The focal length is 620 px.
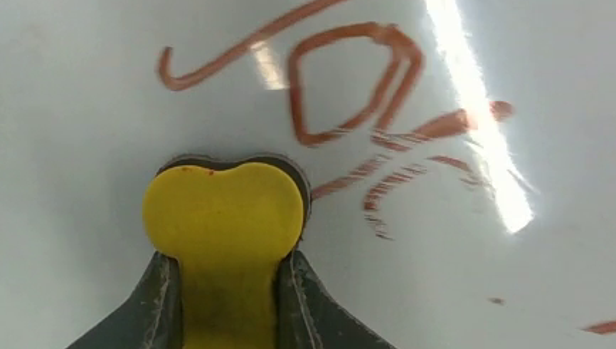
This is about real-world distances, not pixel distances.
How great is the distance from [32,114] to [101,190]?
0.086 ft

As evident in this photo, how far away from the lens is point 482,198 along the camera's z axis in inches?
5.77

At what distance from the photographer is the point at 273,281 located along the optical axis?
0.136 m

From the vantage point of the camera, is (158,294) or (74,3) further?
(74,3)

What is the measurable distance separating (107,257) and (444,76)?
0.095 metres

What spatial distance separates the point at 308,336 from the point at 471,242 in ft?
0.229

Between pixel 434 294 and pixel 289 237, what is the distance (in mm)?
43

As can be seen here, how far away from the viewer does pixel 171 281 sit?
11.8 cm

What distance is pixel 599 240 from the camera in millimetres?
146

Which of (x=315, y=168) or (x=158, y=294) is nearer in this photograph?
(x=158, y=294)

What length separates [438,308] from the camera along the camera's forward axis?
0.507ft

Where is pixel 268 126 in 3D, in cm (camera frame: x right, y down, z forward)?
(-1.0, -1.1, 14.7)

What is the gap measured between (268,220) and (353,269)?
3.2cm

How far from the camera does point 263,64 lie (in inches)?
5.69

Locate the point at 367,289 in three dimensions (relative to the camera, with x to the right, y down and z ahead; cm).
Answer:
(1.5, 2.9, 15.5)

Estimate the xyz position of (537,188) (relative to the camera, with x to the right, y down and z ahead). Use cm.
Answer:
(5.1, 0.3, 14.5)

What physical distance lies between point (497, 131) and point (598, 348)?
59 mm

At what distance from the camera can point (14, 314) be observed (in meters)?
0.163

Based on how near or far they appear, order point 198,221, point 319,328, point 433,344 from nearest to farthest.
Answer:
point 319,328
point 198,221
point 433,344

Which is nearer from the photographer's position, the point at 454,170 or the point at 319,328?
the point at 319,328

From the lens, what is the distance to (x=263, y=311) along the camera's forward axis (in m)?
0.137

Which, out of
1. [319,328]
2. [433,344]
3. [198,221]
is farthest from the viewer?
[433,344]

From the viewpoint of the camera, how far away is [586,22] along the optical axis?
135 mm
